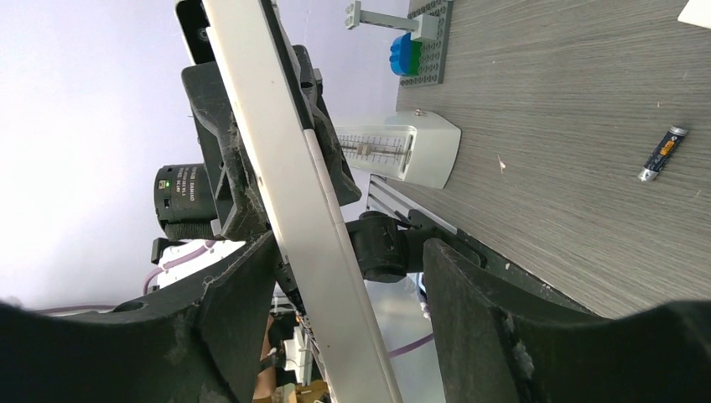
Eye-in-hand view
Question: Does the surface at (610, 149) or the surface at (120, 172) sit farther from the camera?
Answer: The surface at (120, 172).

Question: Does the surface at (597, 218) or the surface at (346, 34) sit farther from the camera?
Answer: The surface at (346, 34).

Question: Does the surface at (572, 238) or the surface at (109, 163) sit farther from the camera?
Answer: The surface at (109, 163).

